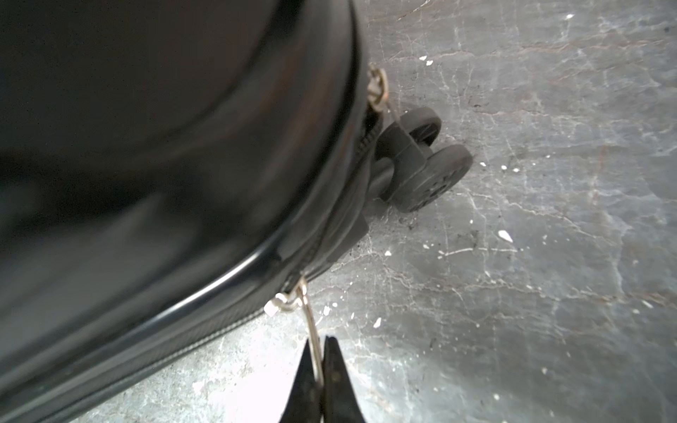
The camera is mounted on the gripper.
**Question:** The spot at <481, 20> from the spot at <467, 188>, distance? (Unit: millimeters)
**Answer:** 145 millimeters

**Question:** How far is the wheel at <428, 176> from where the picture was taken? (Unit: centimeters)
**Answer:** 12.7 centimeters

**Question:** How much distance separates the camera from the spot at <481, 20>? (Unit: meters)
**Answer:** 0.204 meters

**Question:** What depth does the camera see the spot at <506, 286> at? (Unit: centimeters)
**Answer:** 15.2 centimeters

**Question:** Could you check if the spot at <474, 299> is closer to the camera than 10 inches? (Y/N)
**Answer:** Y

